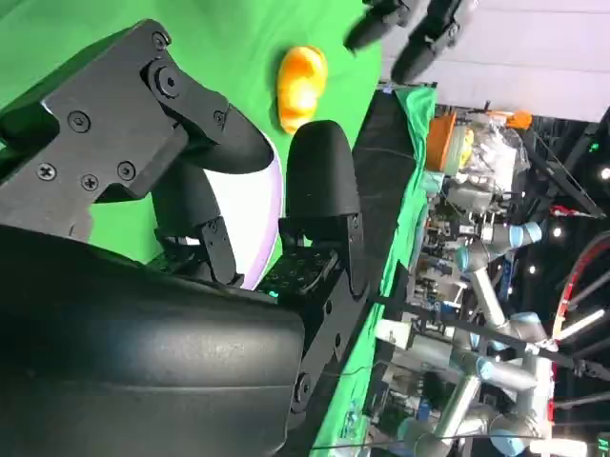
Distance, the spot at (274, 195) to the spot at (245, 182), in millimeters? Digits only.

51

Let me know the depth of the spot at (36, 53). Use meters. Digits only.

0.192

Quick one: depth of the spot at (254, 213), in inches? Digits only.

16.0

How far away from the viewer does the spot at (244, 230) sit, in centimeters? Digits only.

39.6

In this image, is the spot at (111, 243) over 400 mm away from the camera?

No.

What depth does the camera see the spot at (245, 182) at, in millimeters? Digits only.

385

